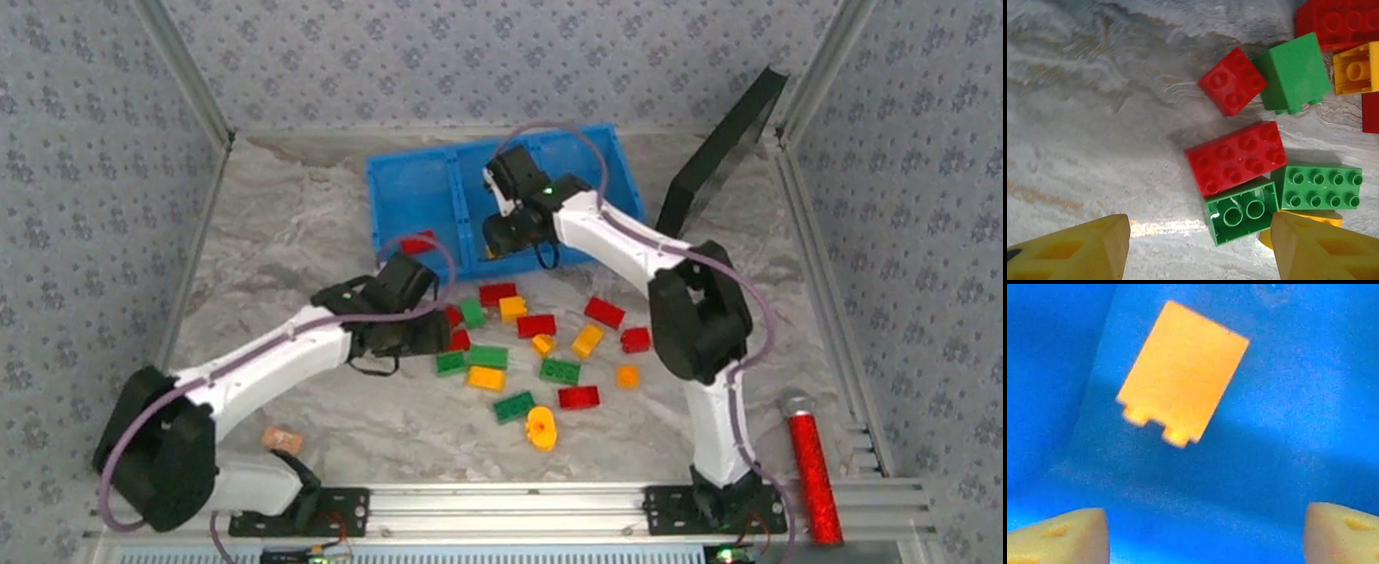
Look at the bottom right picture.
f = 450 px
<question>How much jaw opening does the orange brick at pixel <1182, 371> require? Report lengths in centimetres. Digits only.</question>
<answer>3</answer>
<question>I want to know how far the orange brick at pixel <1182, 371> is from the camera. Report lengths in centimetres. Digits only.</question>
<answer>15</answer>
